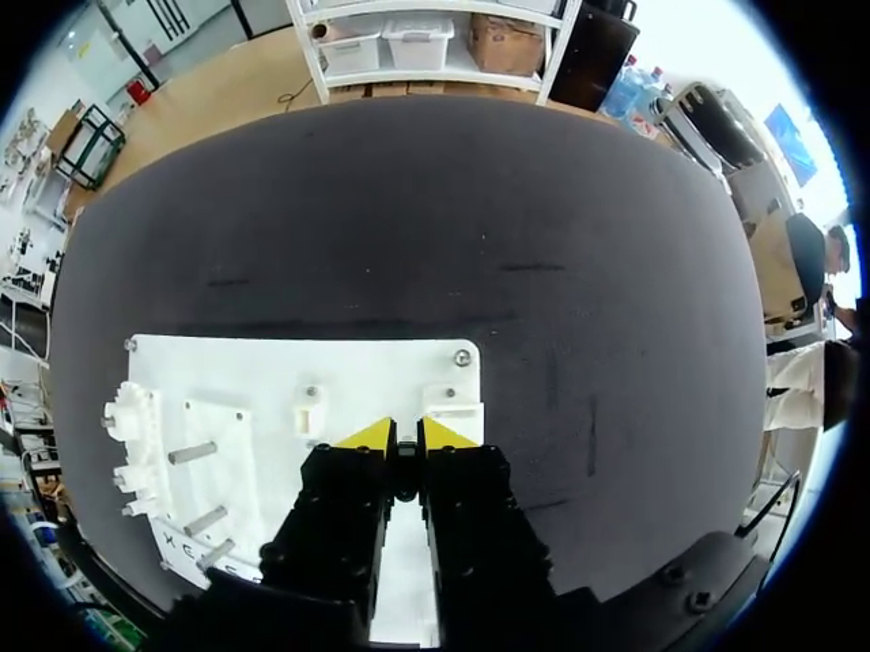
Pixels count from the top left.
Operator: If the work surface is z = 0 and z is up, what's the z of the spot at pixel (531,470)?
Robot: Its height is 0.0 cm.
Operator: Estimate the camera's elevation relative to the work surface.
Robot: The camera is at 16.8 cm.
